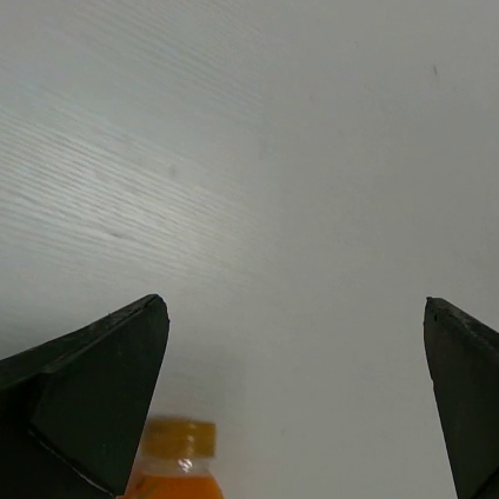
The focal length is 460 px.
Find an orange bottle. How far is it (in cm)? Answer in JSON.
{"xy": [173, 497], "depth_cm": 23.2}
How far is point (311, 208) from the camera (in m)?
0.339
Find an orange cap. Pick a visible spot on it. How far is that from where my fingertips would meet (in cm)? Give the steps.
Where the fingertips would meet: at (293, 307), depth ≈ 14.9 cm
Orange cap: at (173, 439), depth ≈ 25.1 cm
Forward = object depth - fingertip depth = 25.1 - 14.9 = 10.2 cm
Right of the fingertips ≈ -6.9 cm
Down from the fingertips ≈ 8.4 cm
Total distance = √(forward² + right² + down²) = √(10.2² + (-6.9)² + 8.4²) = 14.9 cm
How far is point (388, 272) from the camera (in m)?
0.378
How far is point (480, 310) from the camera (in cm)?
44.0
